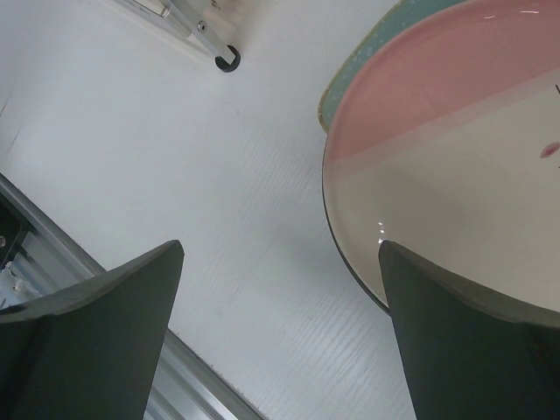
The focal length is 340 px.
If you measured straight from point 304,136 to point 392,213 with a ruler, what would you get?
Around 121 mm.
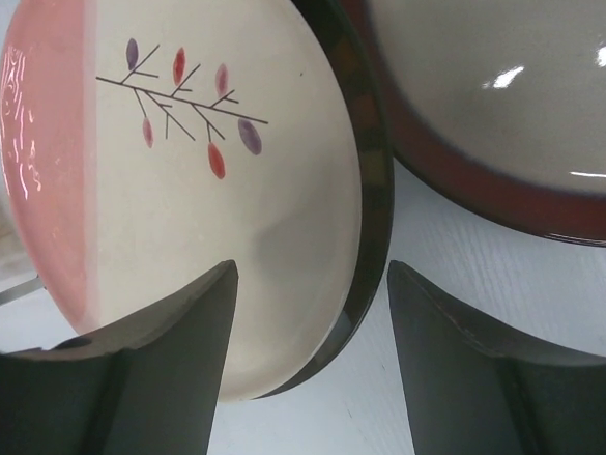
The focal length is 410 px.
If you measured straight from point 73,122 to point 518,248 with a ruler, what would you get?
Around 220 mm.
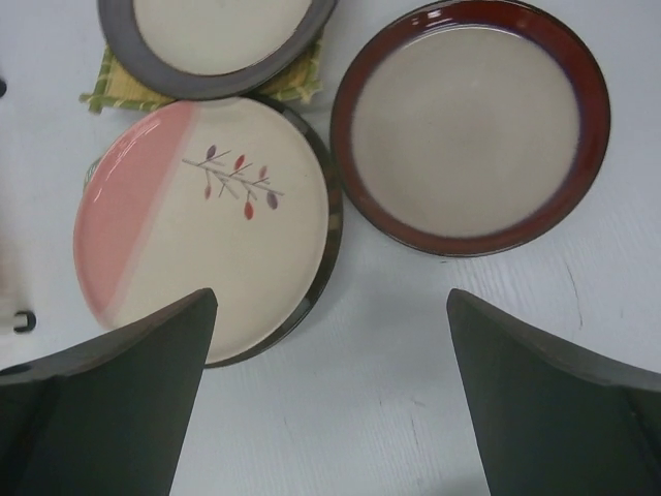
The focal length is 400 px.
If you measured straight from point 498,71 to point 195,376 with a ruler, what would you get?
Around 306 mm.
